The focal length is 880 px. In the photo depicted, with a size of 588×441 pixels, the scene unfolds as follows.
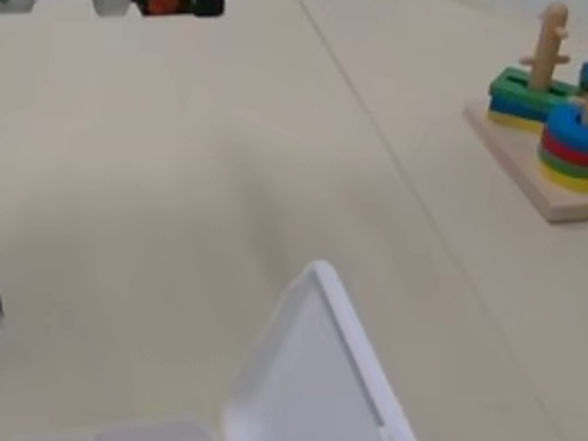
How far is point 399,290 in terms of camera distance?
0.450 meters

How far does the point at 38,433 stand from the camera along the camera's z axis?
356mm

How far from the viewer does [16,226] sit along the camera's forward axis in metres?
0.466

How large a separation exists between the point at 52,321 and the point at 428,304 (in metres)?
0.184

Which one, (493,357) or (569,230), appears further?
(569,230)

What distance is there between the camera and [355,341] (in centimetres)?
27.6

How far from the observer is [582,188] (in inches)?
20.46

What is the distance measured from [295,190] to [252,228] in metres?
0.047

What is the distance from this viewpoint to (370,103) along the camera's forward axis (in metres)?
0.609

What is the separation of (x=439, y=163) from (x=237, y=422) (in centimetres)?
25.9

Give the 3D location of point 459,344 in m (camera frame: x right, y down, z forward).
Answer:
(0.077, 0.058, 0.423)

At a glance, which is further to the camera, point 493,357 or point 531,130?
point 531,130

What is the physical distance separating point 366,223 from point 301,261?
0.053 m

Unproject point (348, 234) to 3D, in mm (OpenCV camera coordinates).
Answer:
(29, 8, 487)

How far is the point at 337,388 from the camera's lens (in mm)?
287

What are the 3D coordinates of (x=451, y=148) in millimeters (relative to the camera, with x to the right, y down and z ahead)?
(99, -46, 570)

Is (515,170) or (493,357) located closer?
(493,357)

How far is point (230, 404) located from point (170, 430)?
1.12 inches

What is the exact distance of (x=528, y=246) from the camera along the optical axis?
49.2 cm

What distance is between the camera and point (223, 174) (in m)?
0.525

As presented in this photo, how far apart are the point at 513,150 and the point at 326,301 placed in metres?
0.289
